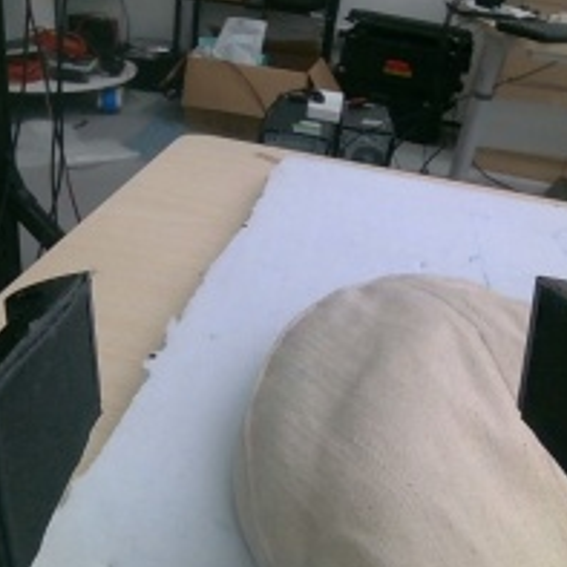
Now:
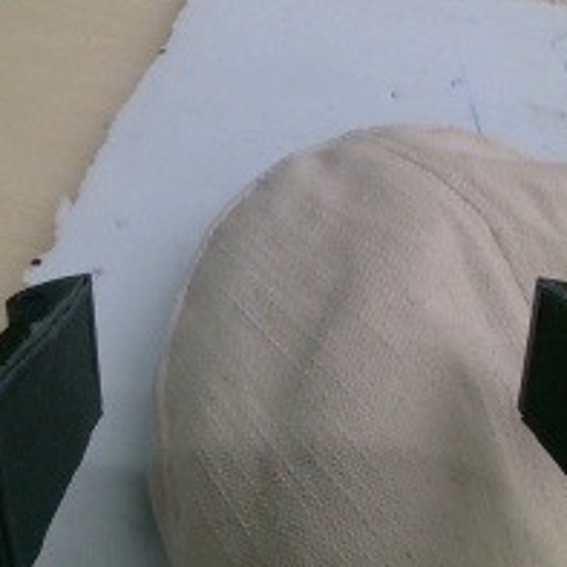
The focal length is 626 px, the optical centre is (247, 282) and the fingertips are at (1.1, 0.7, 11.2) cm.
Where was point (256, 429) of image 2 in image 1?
[315, 432]
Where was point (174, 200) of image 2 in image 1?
[253, 323]
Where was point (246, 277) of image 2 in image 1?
[309, 355]
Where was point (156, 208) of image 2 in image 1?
[240, 328]
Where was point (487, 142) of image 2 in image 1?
[486, 288]
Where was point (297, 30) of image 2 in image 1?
[348, 216]
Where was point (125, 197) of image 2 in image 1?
[217, 320]
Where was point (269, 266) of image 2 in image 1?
[325, 348]
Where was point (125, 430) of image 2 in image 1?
[217, 465]
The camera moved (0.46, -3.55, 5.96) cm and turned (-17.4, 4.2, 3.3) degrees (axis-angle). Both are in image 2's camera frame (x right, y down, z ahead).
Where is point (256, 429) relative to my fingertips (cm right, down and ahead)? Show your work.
Same point in image 1: (315, 432)
Lens distortion: small
Corrected for the turn = (315, 432) rotated by (17.4, -4.2, -3.3) degrees = (270, 236)
Shift in y = 236 - 429 = -193 px
Pixels from centre = 236 - 282 = -46 px
Depth = (focal length × move down - pixels from centre × move ahead) / shift = (626 × (-3.55) - (-46) × 5.96) / (-193) = (-2222.3 - (-274.16)) / (-193) = -1948.14 / (-193) = 10.1 cm
Right of the camera = (x - centre x) × depth / focal length = (256 - 247) × 10.1 / 626 = 0.1 cm
Down from the camera = (y - centre y) × depth / focal length = (429 - 282) × 10.1 / 626 = 2.4 cm
From the fingertips = (right, down, depth) - fingertips = (0.1, 2.4, 10.1) - (1.1, 0.7, 11.2) = (-1.0, 1.7, -1.1) cm
Between the fingers? maybe
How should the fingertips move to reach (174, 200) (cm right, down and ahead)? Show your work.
Same point in image 1: (253, 323)
Lens distortion: small
Corrected for the turn = (253, 323) rotated by (17.4, -4.2, -3.3) degrees = (203, 131)
Shift in y = 131 - 200 = -69 px
Pixels from centre = 131 - 282 = -151 px
Depth = (focal length × move down - pixels from centre × move ahead) / shift = (626 × (-3.55) - (-151) × 5.96) / (-69) = (-2222.3 - (-899.96)) / (-69) = -1322.34 / (-69) = 19.2 cm
Right of the camera = (x - centre x) × depth / focal length = (174 - 247) × 19.2 / 626 = -2.2 cm
Down from the camera = (y - centre y) × depth / focal length = (200 - 282) × 19.2 / 626 = -2.5 cm
From the fingertips = (right, down, depth) - fingertips = (-2.2, -2.5, 19.2) - (1.1, 0.7, 11.2) = (-3.3, -3.2, 8.0) cm
Between the fingers? no
